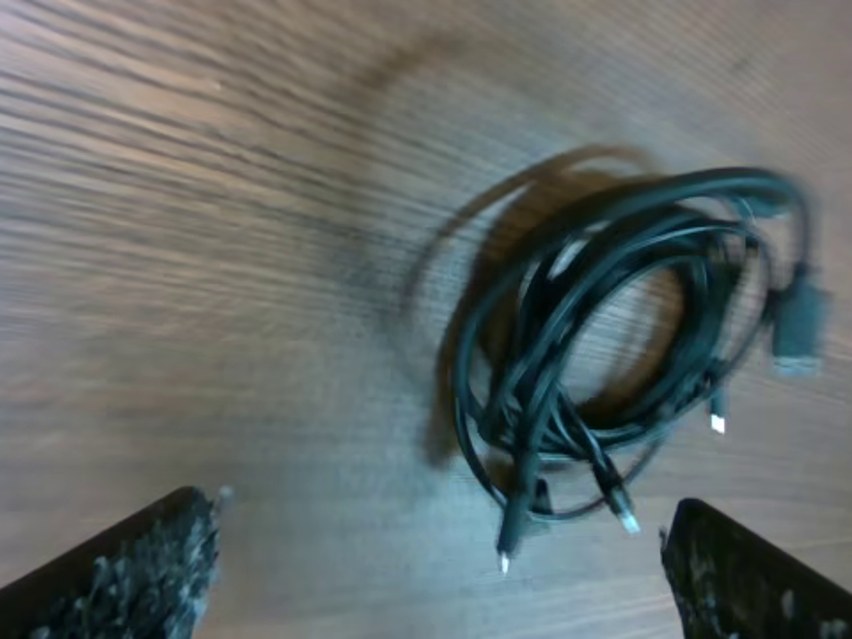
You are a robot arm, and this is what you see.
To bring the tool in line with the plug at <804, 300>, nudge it right.
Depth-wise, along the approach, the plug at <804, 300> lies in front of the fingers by 7.7 cm.
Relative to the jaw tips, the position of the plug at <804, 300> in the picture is higher.
